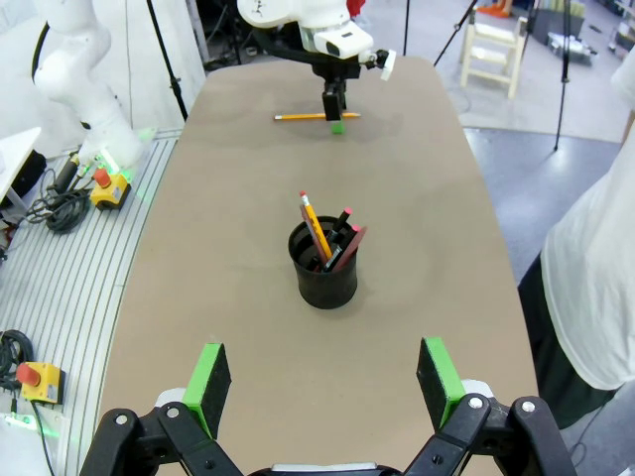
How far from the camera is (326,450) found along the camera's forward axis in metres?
0.379

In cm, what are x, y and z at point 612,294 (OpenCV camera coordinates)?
(43.1, 6.5, 39.9)

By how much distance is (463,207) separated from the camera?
0.561 metres

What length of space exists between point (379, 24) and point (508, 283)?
3448mm

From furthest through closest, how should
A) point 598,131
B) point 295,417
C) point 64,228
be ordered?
point 598,131 > point 64,228 > point 295,417

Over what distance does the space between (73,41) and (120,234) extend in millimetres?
481

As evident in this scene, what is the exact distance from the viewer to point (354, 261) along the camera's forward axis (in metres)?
0.430

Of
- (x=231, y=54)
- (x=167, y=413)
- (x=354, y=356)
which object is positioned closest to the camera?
(x=167, y=413)

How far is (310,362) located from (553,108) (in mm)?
2857

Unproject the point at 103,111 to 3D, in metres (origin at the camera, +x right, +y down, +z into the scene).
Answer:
(-0.534, -0.344, 0.742)

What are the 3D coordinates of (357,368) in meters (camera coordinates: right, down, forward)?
(0.050, 0.149, 0.435)

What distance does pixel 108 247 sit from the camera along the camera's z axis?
2.445ft

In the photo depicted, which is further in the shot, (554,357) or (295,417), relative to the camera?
(554,357)

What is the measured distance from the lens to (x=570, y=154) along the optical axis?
1.952 m

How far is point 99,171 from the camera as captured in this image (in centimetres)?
75.1

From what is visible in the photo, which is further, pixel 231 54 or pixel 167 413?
pixel 231 54

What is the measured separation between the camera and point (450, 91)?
93.21 inches

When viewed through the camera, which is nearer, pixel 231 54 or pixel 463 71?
pixel 463 71

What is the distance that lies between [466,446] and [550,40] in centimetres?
432.4

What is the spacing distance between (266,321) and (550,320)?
20.66 inches

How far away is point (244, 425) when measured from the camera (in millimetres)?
401

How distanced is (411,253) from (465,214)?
0.124 meters

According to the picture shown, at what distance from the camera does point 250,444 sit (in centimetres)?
38.8
